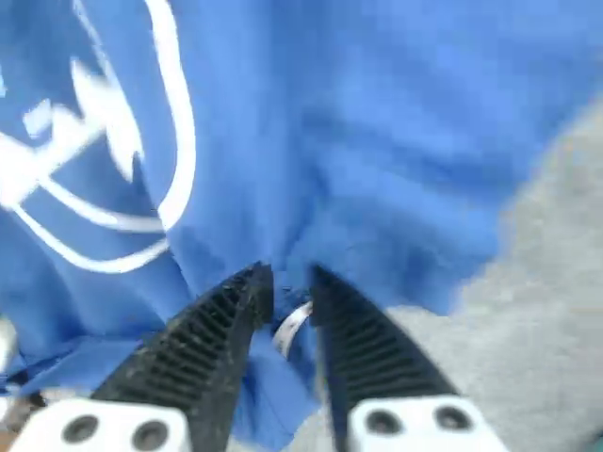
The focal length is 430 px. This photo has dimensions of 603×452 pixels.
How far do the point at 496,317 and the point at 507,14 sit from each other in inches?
4.73

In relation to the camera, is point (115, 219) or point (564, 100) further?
point (115, 219)

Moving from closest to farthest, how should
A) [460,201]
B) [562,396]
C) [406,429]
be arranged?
[406,429] → [460,201] → [562,396]

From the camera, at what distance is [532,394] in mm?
208

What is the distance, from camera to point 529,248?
0.164m

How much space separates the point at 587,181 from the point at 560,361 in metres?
0.093

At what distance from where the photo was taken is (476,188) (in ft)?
0.486

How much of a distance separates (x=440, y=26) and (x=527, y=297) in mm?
115

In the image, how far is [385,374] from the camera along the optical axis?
8.9 centimetres

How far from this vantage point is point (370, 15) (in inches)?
4.87

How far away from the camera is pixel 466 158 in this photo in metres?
0.143

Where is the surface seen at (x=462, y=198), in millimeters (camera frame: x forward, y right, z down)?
(149, 57, -8)

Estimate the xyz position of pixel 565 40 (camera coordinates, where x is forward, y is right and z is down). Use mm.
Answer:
(123, 77, -52)

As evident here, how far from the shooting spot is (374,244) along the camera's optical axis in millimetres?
161

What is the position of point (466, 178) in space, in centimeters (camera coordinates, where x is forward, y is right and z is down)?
(14.7, 5.8, -1.5)

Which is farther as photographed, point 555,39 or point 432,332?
point 432,332

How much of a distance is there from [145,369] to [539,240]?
0.474 feet

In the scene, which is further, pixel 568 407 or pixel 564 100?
pixel 568 407

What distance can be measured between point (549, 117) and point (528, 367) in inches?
4.77

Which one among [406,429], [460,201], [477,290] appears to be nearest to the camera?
[406,429]

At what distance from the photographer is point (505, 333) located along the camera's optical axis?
0.616 ft

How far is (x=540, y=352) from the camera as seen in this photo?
0.193 meters

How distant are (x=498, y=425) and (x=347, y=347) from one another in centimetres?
17.5
